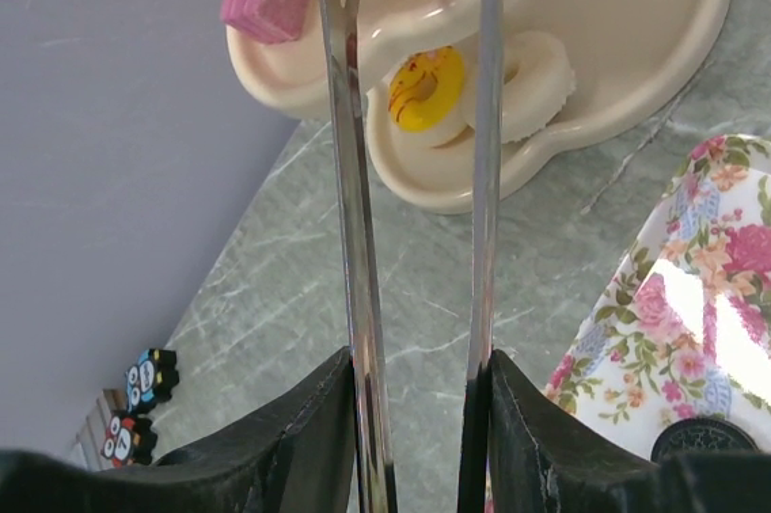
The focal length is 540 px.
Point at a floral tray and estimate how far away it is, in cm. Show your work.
Pixel: (728, 319)
Edges: (705, 141), (705, 420)
Apparent span = 420 - 141 = 279 px
Actual span ≈ 13.5 cm
Distance from the camera = focal length * actual span / apparent span = 540 * 13.5 / 279 = 26.1 cm
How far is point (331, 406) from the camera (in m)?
0.10
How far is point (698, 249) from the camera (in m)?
0.27
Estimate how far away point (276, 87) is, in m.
0.27
